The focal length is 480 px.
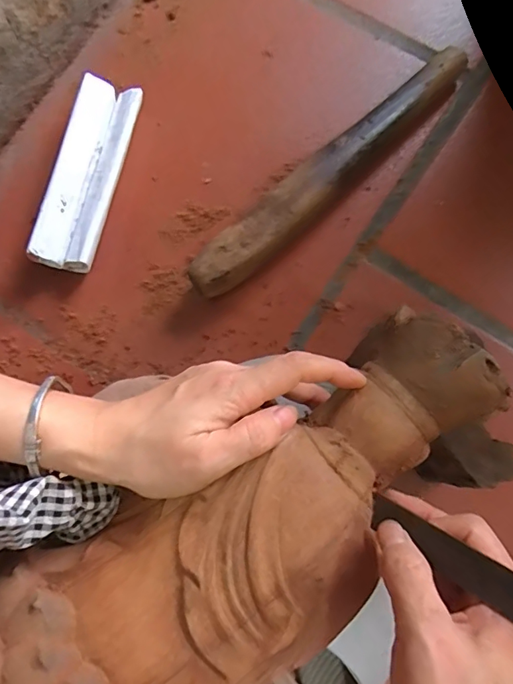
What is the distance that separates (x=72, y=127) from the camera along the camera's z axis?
1.696 ft

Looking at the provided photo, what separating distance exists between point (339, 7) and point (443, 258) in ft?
1.164

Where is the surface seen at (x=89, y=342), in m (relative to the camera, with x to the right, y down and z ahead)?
(-0.175, 0.001, 0.506)

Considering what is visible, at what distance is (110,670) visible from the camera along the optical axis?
0.251 m

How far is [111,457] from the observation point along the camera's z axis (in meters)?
0.253

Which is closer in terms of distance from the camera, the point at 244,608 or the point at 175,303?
the point at 244,608

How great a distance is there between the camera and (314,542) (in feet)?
0.846

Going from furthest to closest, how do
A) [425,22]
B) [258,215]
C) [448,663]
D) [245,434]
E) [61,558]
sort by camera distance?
[425,22]
[258,215]
[61,558]
[245,434]
[448,663]

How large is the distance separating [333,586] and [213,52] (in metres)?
0.591

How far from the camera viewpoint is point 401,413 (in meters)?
0.273

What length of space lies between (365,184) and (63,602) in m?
0.479

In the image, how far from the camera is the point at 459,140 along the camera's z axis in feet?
1.843

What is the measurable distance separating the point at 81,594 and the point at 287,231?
35.9 cm

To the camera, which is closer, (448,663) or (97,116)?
(448,663)

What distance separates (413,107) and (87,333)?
1.403 ft

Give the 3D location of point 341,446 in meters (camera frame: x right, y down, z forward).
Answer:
(0.048, 0.060, 0.275)

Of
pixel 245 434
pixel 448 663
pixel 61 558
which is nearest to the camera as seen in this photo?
pixel 448 663

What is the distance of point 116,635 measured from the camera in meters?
0.255

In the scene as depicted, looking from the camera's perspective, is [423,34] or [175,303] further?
[423,34]

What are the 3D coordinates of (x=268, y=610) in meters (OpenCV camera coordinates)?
(0.007, 0.144, 0.260)

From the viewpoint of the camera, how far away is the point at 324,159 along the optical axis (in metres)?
0.503

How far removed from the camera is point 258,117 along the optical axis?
56.7 cm

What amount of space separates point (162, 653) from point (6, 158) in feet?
1.799
